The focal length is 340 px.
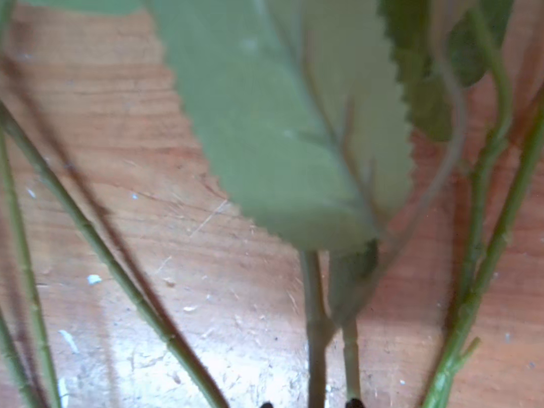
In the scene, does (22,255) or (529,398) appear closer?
(529,398)

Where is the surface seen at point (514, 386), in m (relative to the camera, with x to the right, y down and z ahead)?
(0.092, 0.065, 0.115)

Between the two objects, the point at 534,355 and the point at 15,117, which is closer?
the point at 534,355

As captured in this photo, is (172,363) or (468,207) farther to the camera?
(172,363)

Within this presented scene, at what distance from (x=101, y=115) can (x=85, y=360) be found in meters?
0.09

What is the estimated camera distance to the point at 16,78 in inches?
5.19

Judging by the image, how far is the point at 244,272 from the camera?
0.415ft

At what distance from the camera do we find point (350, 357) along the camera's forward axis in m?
0.12

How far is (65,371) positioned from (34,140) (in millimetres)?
84

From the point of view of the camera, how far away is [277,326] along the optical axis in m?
0.13

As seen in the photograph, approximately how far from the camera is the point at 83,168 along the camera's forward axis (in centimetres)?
13.1

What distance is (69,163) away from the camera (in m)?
0.13

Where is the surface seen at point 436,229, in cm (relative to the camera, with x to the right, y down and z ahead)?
(5.9, 0.9, 11.4)

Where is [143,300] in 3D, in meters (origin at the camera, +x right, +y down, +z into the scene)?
(-0.048, 0.035, 0.133)

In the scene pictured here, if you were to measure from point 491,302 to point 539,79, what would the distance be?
0.07m

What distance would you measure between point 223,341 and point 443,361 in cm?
8.4

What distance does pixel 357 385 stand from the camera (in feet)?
0.41

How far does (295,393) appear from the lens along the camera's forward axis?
128mm

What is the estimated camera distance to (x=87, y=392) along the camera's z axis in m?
0.14

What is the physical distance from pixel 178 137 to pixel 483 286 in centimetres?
12.1

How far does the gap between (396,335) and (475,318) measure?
0.097ft
